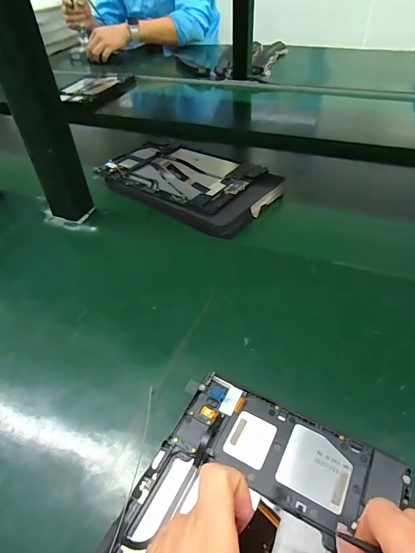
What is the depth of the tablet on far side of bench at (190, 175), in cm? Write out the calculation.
Edges: (93, 169), (266, 170)
True size ≈ 27.2 cm
Apparent size = sqrt((266 - 93)^2 + (170 - 169)^2) = 173 px
Focal length ≈ 350 px
Distance = focal length * true size / apparent size = 350 * 27.2 / 173 = 55.0 cm
